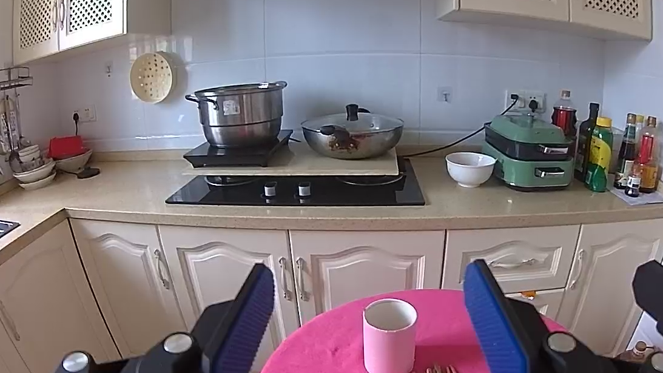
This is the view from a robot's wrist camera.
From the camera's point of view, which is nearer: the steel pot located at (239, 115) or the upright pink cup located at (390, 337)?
The upright pink cup.
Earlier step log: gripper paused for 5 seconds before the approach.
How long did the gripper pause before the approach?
5 seconds
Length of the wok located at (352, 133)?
29.6 centimetres.
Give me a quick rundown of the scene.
It's a kitchen with cream cabinets and a beige counter holding a black cooktop, cookware, a green appliance and a group of bottles. A round pink surface in the foreground has a pale cup on it. Dark gripper parts with blue pads show at the bottom on both sides.
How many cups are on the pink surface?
Just one
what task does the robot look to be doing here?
Probably picking up the pale cup
